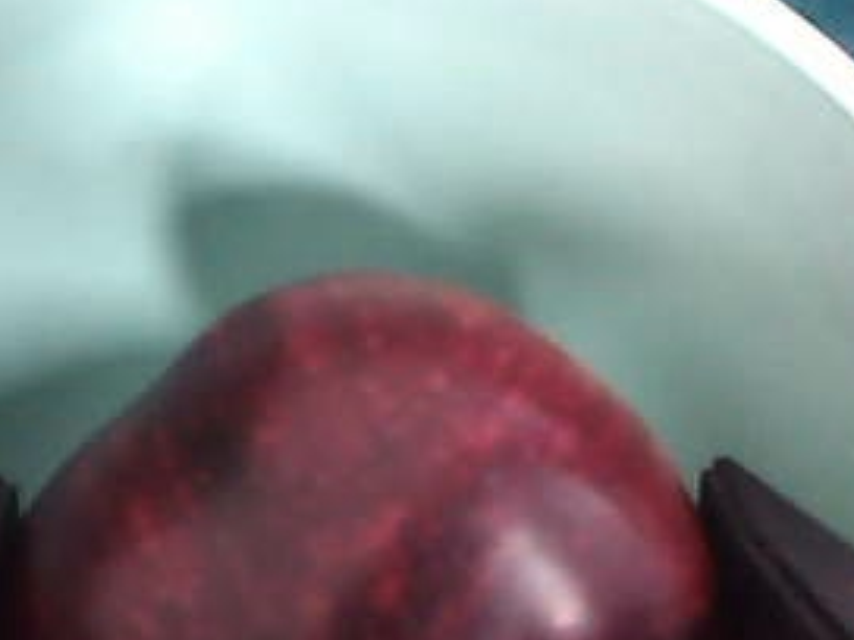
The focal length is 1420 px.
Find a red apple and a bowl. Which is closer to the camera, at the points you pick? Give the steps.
Red apple: pixel (365, 635), depth ≈ 9.2 cm
Bowl: pixel (149, 89), depth ≈ 13.7 cm
Compare the depths: 9.2 < 13.7
Closer: red apple
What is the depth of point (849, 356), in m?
0.124
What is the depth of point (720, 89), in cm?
12.1
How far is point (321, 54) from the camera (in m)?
0.136
